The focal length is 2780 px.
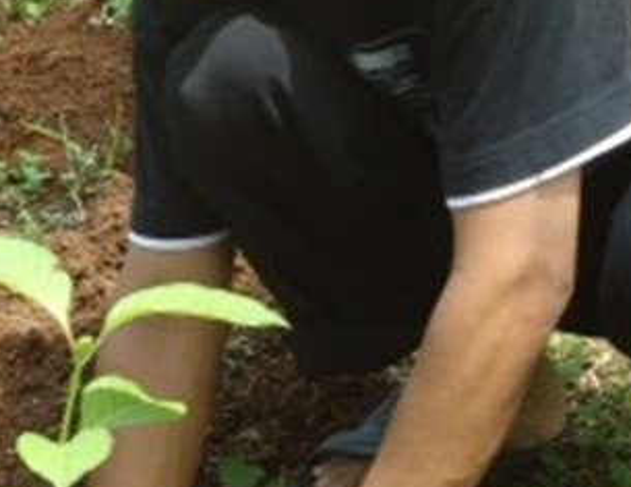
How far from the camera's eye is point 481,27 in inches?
91.3

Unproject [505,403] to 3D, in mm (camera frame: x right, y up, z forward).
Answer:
(163, -136, 2372)

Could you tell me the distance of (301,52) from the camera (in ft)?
8.60

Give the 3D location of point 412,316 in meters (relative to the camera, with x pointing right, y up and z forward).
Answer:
(0.10, -0.07, 2.82)

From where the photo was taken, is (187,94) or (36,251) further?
(187,94)

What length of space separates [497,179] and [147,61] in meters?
0.54

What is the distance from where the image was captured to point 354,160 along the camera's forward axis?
8.70 feet

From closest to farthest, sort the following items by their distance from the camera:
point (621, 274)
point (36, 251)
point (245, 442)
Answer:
point (36, 251)
point (621, 274)
point (245, 442)

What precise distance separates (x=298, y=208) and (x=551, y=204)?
42cm

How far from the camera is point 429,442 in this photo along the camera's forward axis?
2359 millimetres

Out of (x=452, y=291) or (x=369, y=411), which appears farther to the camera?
(x=369, y=411)

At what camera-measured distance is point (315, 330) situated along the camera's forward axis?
110 inches

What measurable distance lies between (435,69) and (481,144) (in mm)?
114

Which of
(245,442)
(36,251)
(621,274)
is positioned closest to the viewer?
(36,251)

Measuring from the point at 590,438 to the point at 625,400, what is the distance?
8cm

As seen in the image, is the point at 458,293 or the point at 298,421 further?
the point at 298,421

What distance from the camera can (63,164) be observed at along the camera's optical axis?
11.3 feet

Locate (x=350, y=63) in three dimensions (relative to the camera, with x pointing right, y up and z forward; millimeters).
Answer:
(33, 170, 2616)

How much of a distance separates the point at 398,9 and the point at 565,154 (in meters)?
0.32

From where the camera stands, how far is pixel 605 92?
7.61 ft

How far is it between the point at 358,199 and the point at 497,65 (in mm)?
414

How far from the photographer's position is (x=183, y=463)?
2672mm

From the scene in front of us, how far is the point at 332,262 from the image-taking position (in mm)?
2750
